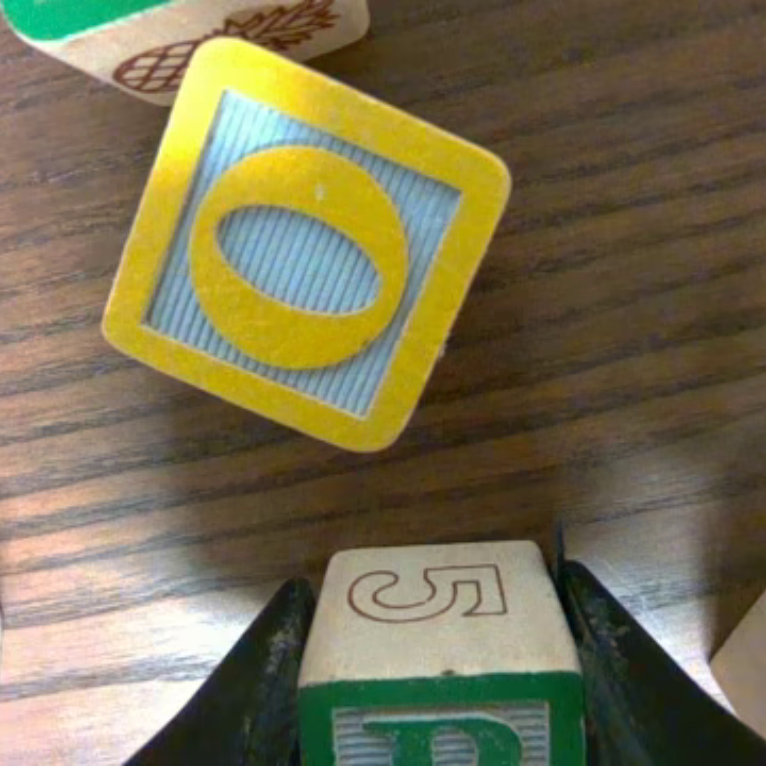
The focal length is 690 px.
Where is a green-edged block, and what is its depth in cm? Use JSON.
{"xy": [498, 720], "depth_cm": 7.1}
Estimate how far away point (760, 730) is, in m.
0.087
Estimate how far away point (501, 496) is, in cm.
9.8
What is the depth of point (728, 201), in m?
0.090
